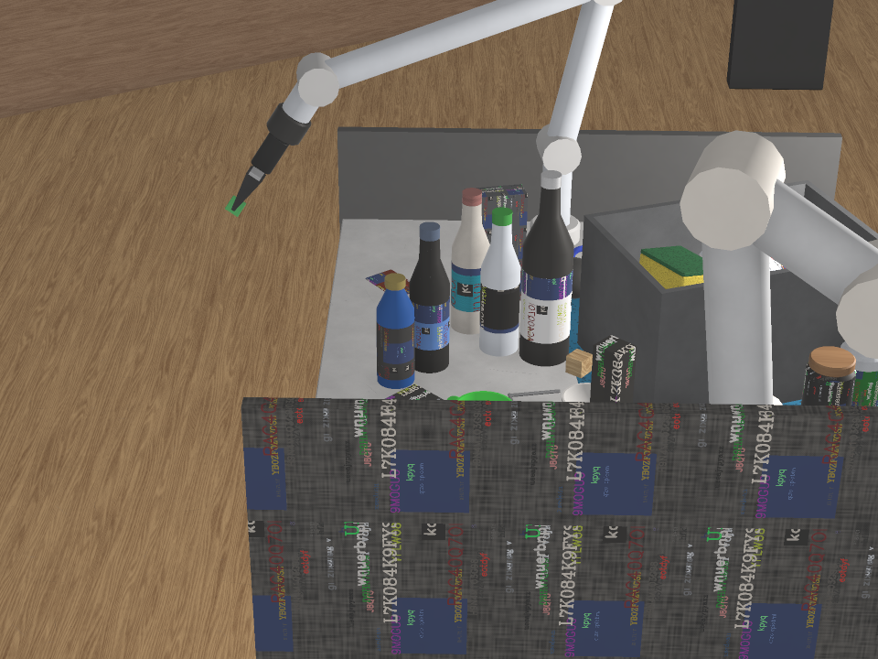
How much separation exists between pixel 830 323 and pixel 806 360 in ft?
0.210

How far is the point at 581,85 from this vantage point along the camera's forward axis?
9.179 feet

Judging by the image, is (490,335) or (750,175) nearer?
(750,175)

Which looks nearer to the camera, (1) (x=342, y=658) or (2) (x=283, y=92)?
(1) (x=342, y=658)

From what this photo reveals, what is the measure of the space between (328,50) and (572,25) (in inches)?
36.85

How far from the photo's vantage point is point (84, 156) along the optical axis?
17.359 feet

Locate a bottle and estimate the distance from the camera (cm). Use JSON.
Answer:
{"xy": [499, 289], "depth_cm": 255.8}

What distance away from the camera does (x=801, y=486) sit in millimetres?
1766

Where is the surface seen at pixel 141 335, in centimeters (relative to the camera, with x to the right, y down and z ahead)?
(-75.3, 1.5, 432.6)

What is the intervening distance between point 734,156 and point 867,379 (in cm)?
53.3

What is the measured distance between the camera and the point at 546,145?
2.839 meters

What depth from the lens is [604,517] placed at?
1.790 m

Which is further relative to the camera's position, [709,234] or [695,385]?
[695,385]

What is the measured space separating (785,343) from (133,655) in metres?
1.477

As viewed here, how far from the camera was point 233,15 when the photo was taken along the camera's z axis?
584.6 cm

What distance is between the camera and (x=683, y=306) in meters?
2.353

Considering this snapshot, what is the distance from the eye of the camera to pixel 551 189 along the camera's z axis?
8.105 feet

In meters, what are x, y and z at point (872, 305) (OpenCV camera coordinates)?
(0.508, -0.028, 2.006)
